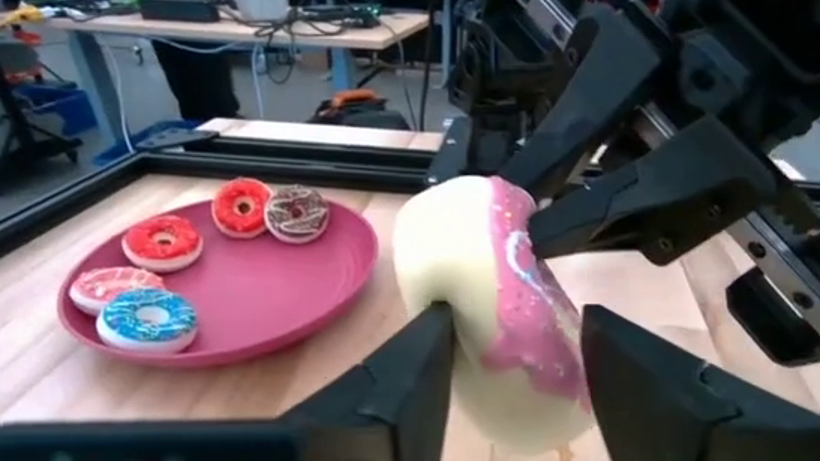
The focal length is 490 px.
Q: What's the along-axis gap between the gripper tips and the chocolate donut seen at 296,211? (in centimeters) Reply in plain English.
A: Counting only the direction the gripper points, the chocolate donut seen at 296,211 is ahead of the jaw tips by 27.9 centimeters.
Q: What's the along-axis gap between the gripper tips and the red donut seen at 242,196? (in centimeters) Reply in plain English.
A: Counting only the direction the gripper points, the red donut seen at 242,196 is ahead of the jaw tips by 28.8 centimeters.
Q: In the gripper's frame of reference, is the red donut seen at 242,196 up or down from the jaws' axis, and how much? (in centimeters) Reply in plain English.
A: The TCP, moving up or down in the gripper's frame to center on the red donut seen at 242,196, needs to go 4.2 centimeters down.
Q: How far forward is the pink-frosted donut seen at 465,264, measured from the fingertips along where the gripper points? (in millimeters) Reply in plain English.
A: The pink-frosted donut seen at 465,264 lies ahead of the gripper tips, along the gripper axis, by 7 millimeters.
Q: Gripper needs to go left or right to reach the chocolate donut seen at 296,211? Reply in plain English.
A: Compared with the jaws, the chocolate donut seen at 296,211 is off to the left.
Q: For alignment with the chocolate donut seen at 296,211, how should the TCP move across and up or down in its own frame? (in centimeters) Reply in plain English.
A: To line the gripper up with the chocolate donut seen at 296,211 in its own frame, it should move 15.5 centimeters left and 5.2 centimeters down.
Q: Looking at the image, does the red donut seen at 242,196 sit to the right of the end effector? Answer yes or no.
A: no
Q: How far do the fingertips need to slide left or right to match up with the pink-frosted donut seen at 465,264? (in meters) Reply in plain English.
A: To be in line with the pink-frosted donut seen at 465,264, the fingertips should slide 0.012 meters left.
